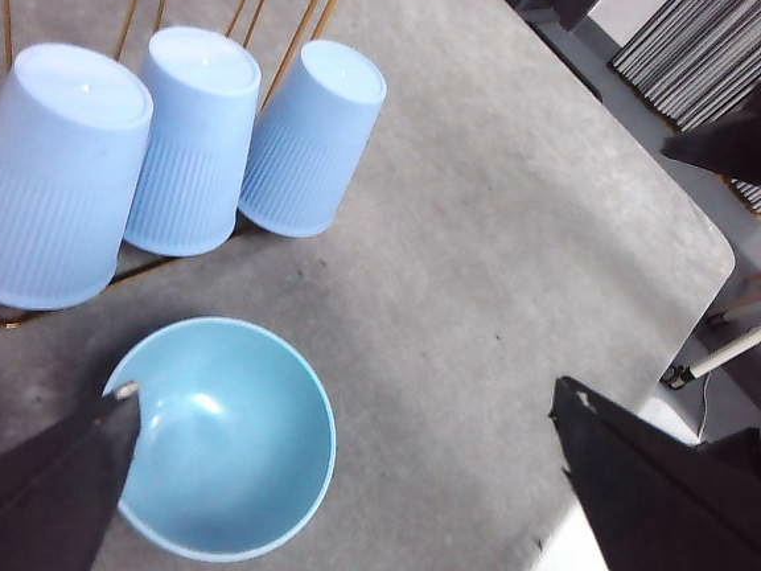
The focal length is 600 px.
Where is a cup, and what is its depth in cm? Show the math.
Pixel: (31, 234)
Edges: (5, 305), (107, 58)
Apparent span = sqrt((107 - 5)^2 + (305 - 58)^2) = 267 px
Actual span ≈ 12.6 cm
Depth = focal length * actual span / apparent span = 600 * 12.6 / 267 = 28.3 cm
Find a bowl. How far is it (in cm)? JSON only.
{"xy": [230, 471], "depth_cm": 33.1}
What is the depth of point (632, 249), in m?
0.699
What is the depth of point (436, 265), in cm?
52.6
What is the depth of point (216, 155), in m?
0.314
